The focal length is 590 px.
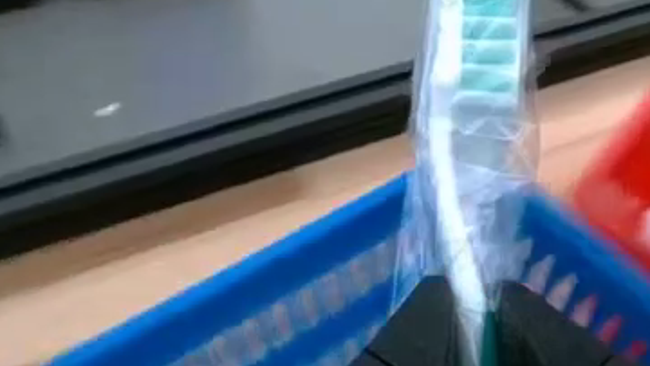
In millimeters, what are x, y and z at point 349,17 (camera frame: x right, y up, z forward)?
(87, 541, 1946)

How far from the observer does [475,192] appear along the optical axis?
0.109 metres

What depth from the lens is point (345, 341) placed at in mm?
150

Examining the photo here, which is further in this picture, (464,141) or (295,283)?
(295,283)

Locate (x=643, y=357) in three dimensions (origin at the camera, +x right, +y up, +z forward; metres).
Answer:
(0.066, -0.036, 0.111)

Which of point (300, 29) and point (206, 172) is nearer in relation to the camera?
point (206, 172)

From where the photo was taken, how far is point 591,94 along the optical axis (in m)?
0.243

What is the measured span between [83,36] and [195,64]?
386mm

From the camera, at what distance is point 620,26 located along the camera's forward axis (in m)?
0.250

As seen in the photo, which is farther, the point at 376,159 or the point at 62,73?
the point at 62,73

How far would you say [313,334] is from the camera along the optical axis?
0.469ft

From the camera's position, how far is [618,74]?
25.1 centimetres

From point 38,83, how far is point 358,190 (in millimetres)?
1778

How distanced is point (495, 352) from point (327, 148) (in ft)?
0.474

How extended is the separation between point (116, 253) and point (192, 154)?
4.1 centimetres

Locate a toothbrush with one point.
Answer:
[470,80]

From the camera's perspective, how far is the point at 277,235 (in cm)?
20.4

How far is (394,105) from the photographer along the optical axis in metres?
0.226
